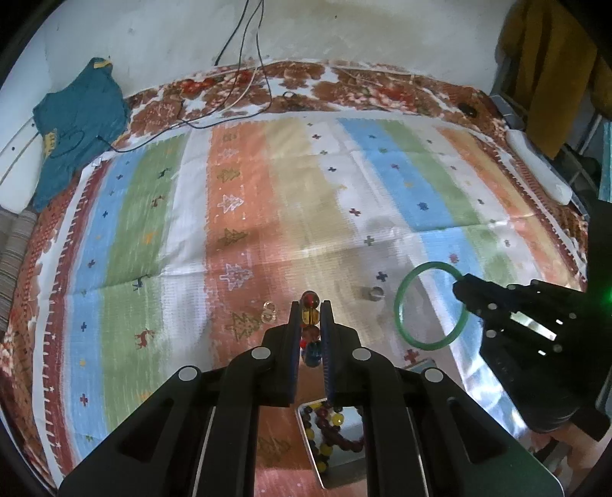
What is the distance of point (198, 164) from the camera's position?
0.400m

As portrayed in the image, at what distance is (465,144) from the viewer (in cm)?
57.6

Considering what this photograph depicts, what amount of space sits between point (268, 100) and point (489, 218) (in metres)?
0.642

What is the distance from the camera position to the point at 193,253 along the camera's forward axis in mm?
300

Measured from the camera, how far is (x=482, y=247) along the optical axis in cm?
35.1

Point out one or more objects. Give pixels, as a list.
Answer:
- teal garment [76, 126]
- metal box [333, 462]
- small silver ring [375, 293]

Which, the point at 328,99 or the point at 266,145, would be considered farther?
the point at 328,99

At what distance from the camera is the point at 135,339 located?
225mm

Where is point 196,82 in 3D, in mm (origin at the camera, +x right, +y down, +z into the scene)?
(-397, -590, 590)

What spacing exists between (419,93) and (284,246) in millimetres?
813

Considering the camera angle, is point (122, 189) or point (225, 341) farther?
point (122, 189)

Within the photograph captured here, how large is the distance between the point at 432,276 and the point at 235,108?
0.618 meters

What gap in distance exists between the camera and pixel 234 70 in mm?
615

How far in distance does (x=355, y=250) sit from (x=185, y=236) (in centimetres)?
24.9

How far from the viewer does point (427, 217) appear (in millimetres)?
371

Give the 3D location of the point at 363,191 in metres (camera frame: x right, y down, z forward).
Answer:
(0.092, -0.104, 0.390)

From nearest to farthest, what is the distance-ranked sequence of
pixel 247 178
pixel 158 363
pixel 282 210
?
pixel 158 363
pixel 282 210
pixel 247 178

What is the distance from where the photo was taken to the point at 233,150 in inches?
16.76
